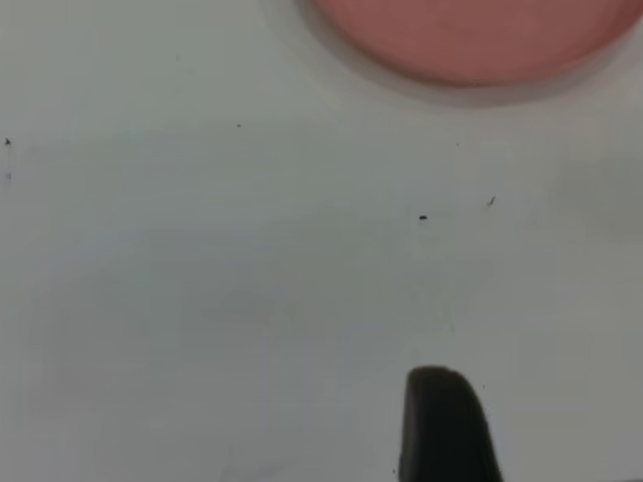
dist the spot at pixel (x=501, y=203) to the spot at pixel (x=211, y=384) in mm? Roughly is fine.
About 164 millimetres apart.
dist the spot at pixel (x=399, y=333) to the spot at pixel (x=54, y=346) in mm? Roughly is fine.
About 156 millimetres apart.
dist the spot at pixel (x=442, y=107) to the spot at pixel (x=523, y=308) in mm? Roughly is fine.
About 113 millimetres apart.
